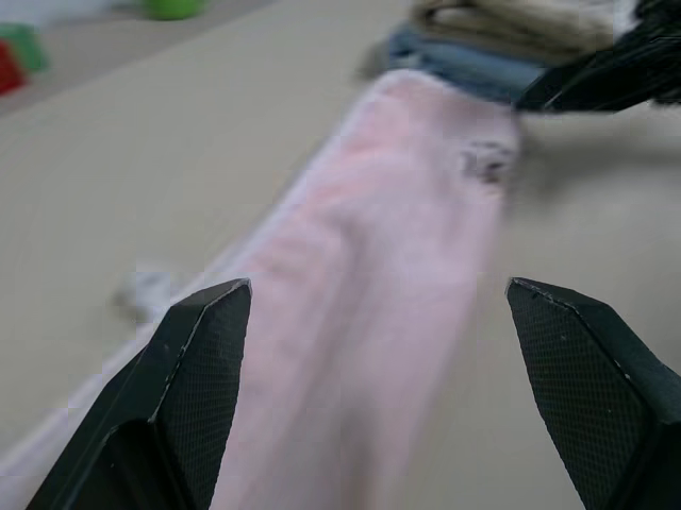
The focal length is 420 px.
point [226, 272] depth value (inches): 8
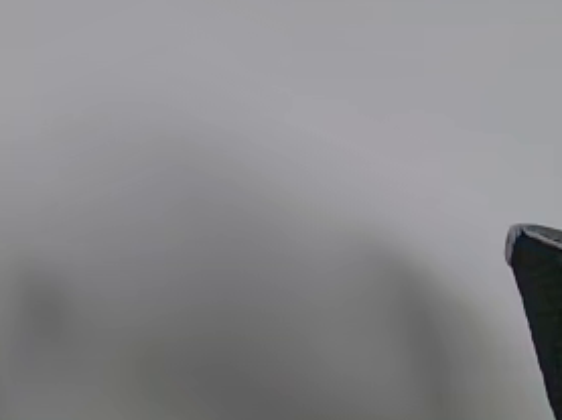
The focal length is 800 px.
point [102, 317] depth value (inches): 5
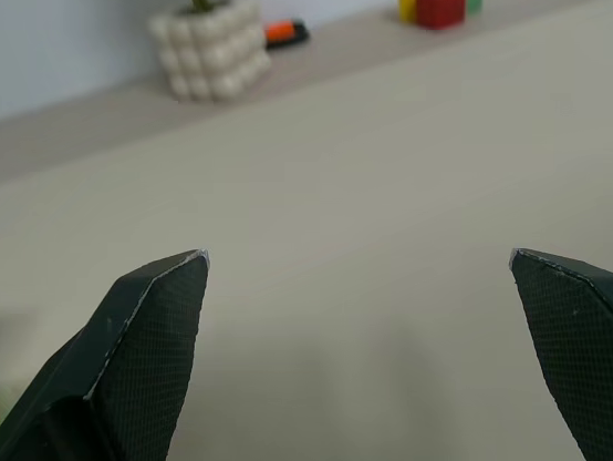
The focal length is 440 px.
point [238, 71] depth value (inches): 17
